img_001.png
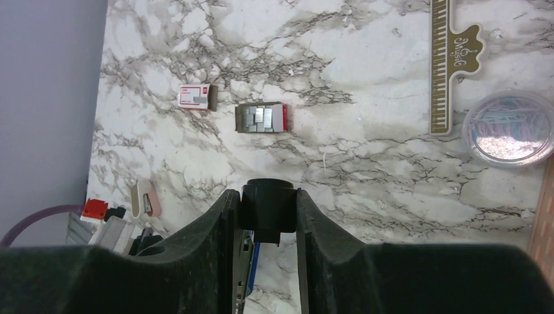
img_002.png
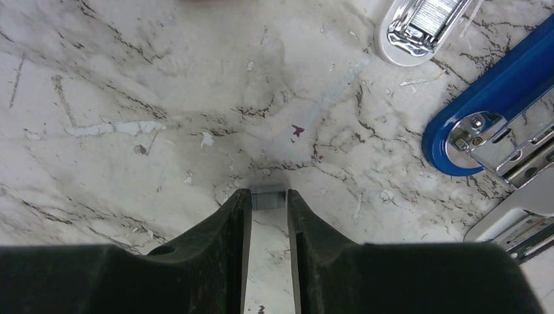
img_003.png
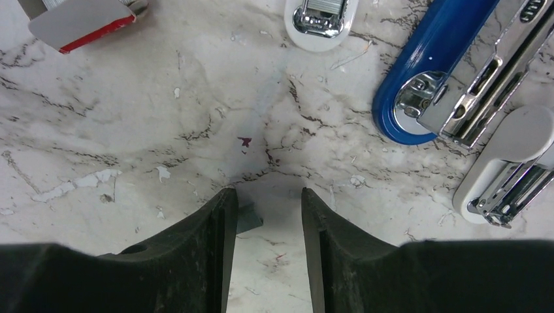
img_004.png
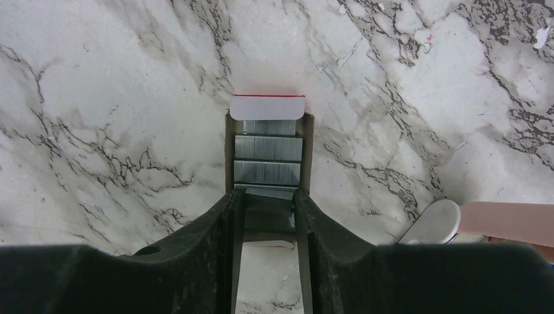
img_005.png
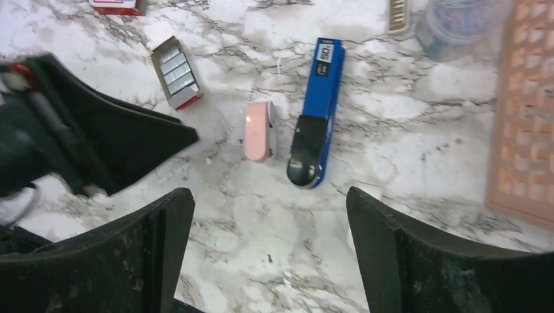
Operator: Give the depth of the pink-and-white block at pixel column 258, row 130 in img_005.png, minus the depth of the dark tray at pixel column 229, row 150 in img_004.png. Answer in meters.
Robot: 0.135 meters.
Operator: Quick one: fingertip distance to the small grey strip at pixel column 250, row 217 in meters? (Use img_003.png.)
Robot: 0.020 meters.
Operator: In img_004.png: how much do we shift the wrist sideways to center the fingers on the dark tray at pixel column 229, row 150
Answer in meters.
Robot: Left by 0.021 meters.
